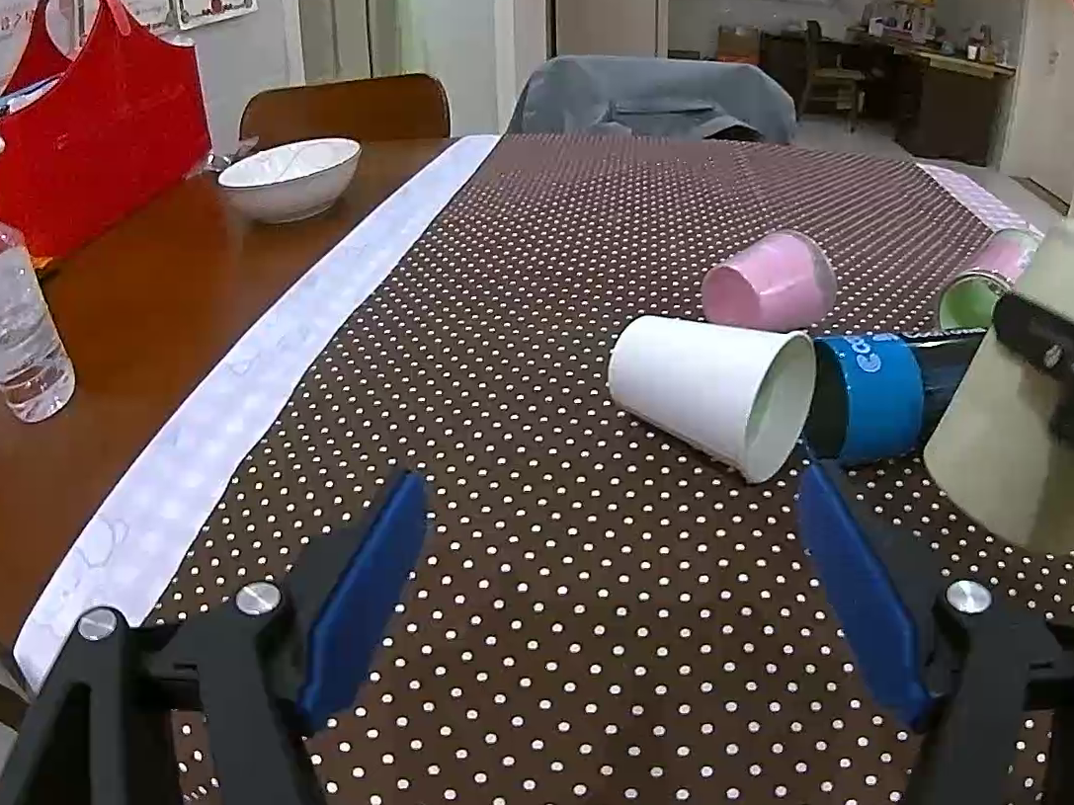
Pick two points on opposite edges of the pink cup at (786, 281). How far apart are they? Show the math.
Real span ~ 8.8 cm
Endpoints: (702, 281), (836, 281)
Span in pixels = 836 - 702 = 134 px
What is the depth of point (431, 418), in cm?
32.2
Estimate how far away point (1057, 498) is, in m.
0.15
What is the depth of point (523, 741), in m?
0.17
